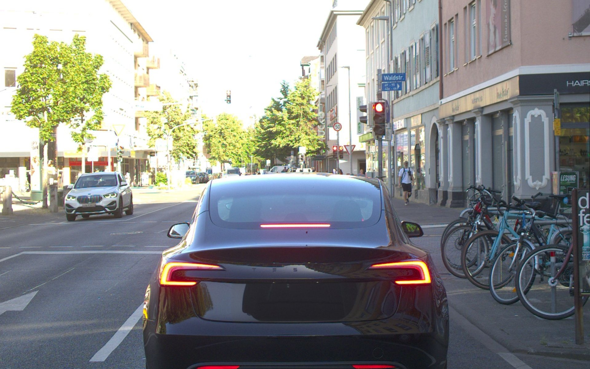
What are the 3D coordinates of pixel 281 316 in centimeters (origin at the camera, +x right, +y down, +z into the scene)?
(-6, 73, 568)

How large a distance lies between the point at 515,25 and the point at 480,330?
20.1m

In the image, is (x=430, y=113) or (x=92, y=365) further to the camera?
(x=430, y=113)

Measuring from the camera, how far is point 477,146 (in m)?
35.0

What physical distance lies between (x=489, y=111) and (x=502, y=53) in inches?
91.1

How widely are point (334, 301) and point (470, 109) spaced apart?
30166mm

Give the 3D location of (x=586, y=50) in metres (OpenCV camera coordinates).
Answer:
(7.46, -3.30, 26.79)

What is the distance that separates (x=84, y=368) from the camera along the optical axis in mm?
7966

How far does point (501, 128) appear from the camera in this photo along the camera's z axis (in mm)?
32265

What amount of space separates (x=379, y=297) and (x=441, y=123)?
3709cm

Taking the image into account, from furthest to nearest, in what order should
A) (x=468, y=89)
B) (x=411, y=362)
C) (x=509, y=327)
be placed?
(x=468, y=89)
(x=509, y=327)
(x=411, y=362)

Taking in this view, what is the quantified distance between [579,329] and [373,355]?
4231mm

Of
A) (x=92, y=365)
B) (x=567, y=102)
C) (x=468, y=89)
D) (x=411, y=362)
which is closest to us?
(x=411, y=362)

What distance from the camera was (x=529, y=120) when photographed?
2731cm

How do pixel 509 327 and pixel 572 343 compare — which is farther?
pixel 509 327

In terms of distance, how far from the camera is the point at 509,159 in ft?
106

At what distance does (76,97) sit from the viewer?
1747 inches

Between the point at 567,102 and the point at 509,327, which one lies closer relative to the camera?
the point at 509,327

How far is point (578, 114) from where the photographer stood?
3106cm

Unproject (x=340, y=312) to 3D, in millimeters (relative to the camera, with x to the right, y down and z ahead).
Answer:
(263, 716, 5771)

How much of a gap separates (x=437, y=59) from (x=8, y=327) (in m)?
33.9

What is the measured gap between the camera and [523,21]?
2811 centimetres

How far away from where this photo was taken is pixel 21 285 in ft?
46.4
